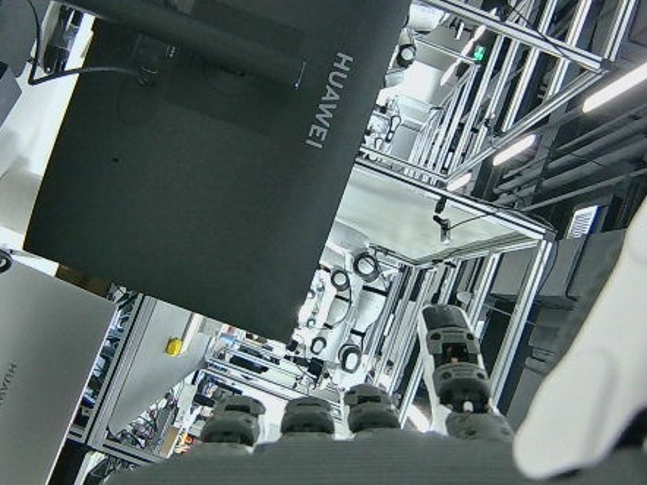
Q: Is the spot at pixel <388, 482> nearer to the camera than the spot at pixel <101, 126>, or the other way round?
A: The spot at pixel <388, 482>.
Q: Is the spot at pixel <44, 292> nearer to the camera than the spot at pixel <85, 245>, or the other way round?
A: The spot at pixel <85, 245>.
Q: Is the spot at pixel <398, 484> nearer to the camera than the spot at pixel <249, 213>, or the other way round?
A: The spot at pixel <398, 484>.
